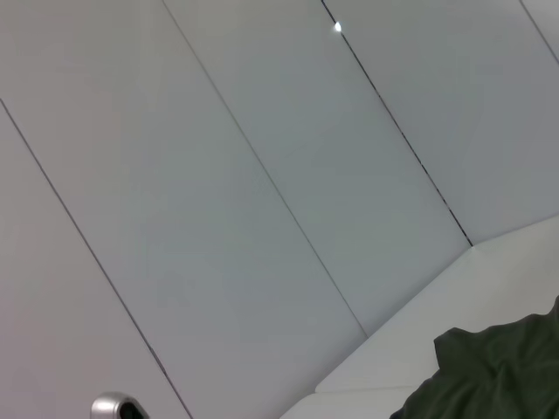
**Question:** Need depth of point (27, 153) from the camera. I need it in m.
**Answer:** I'd say 0.890 metres.

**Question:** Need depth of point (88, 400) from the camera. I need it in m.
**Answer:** I'd say 0.830 metres.

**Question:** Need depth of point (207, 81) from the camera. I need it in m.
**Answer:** I'd say 1.084 metres.

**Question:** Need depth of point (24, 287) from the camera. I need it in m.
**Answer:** I'd say 0.835 metres.

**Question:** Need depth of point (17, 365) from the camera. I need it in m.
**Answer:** I'd say 0.800 metres.

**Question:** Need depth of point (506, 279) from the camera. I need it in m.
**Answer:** I'd say 0.928 metres.

